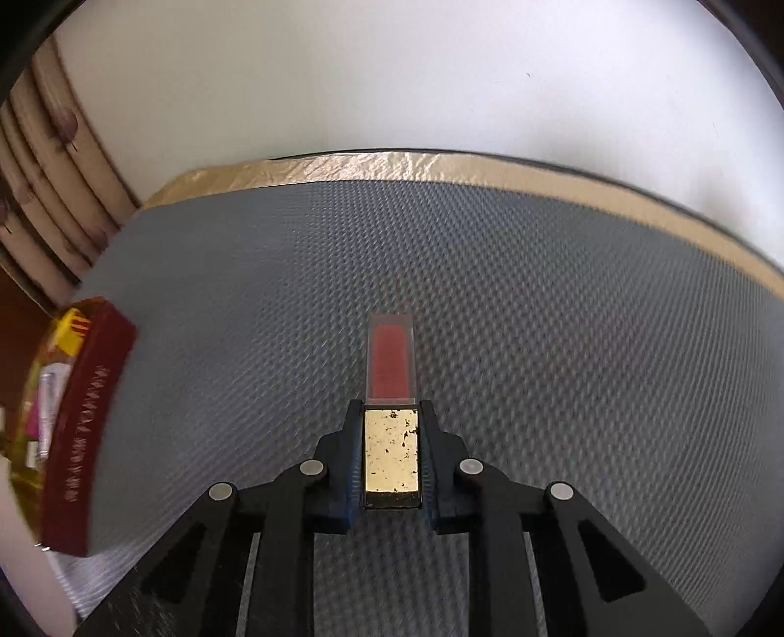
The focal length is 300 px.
Find a grey mat and give the pixel. -> (564, 319)
Point to the lipstick, then give the depth in m. -> (391, 378), 0.11m
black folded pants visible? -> no
